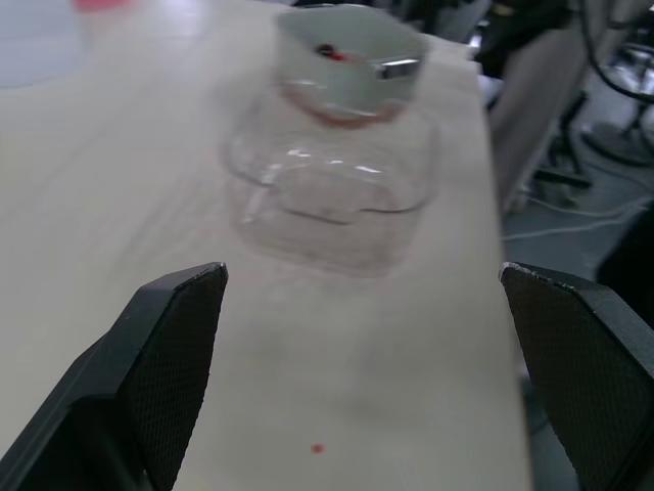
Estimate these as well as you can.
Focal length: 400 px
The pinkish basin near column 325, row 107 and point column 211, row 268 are 36.3 cm apart.
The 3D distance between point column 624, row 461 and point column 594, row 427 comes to 0.7 cm.
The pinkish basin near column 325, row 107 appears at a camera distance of 42.2 cm.
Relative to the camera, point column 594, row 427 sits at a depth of 6.7 cm.
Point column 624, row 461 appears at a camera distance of 6.1 cm.
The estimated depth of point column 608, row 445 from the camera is 6.4 cm.
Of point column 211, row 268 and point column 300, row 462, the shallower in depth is point column 211, row 268.
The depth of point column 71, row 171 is 34.2 cm.
